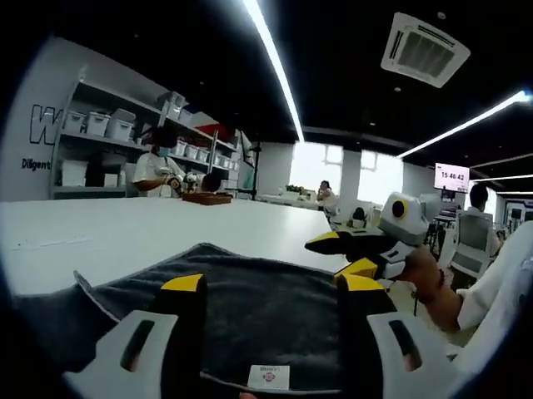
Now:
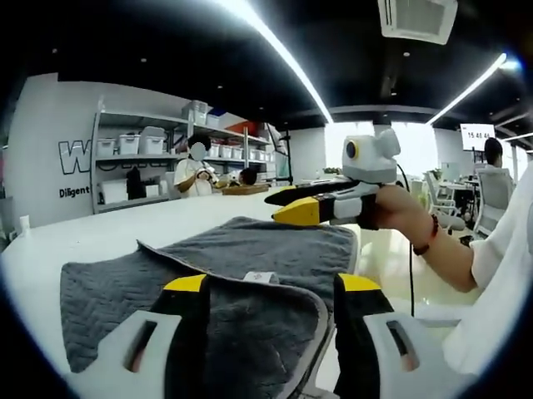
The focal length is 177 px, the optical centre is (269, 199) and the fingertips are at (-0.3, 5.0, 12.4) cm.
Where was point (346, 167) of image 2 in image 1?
[389, 223]
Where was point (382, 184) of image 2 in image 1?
[418, 245]
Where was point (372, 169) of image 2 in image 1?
[415, 233]
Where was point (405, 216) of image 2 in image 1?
[423, 271]
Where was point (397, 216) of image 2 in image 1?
[417, 271]
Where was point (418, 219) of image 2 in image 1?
[431, 273]
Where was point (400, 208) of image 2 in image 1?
[421, 264]
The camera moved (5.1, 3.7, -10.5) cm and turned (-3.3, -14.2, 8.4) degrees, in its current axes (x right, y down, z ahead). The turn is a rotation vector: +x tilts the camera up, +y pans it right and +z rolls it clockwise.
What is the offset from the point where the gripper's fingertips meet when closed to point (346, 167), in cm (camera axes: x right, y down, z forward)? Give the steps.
Match in image 1: (389, 223)
Lens distortion: too large to triangulate
Depth by eye ≈ 24.0 cm
Right of the camera ≈ 11.4 cm
Down from the camera ≈ -4.7 cm
From the fingertips = (right, down, depth) - fingertips = (11.4, -4.7, 24.0) - (-0.3, 5.0, 12.4) = (11.7, -9.7, 11.6) cm
Between the fingers? no
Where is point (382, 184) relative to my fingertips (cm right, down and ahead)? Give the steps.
Match in image 1: (418, 245)
Lens distortion: too large to triangulate
Depth by eye ≈ 19.6 cm
Right of the camera ≈ 14.8 cm
Down from the camera ≈ -2.0 cm
From the fingertips = (right, down, depth) - fingertips = (14.8, -2.0, 19.6) - (-0.3, 5.0, 12.4) = (15.1, -7.0, 7.2) cm
Between the fingers? no
